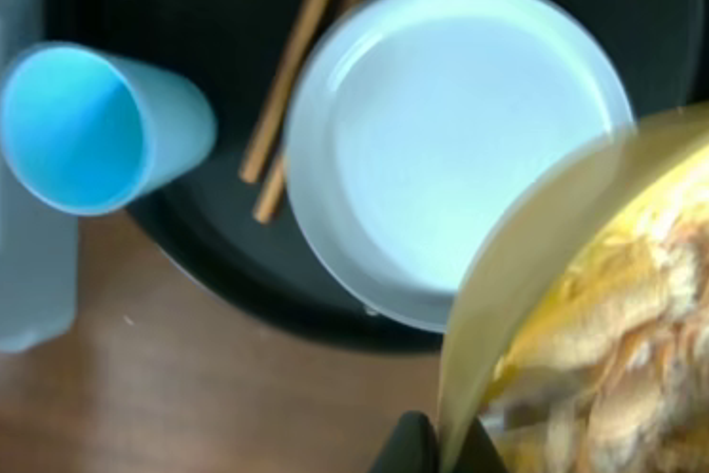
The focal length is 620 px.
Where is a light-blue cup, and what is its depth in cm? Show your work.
Pixel: (103, 118)
Edge pixels: (79, 213), (121, 57)
Apparent size = sqrt((121 - 79)**2 + (213 - 57)**2) = 162 px
Physical size ~ 7.7 cm
Depth = focal length * physical size / apparent size = 620 * 7.7 / 162 = 29.5 cm
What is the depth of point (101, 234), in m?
0.393
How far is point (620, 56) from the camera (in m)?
0.321
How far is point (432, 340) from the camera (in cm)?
35.6
